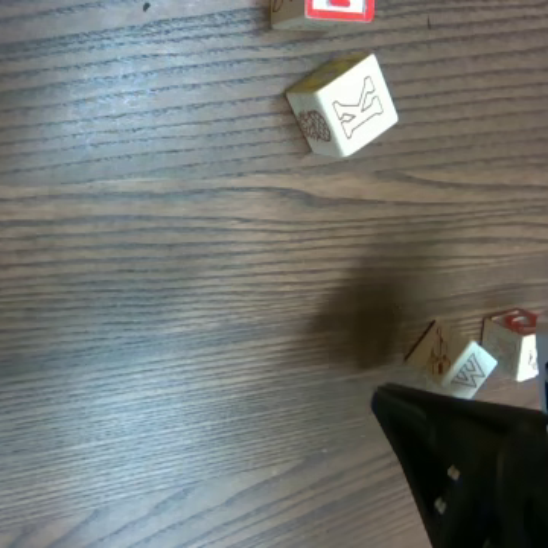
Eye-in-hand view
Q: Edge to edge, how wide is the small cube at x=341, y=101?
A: 3.9 cm.
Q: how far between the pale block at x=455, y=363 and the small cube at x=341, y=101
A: 17.2 cm.
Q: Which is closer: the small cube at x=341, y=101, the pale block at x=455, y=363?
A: The small cube.
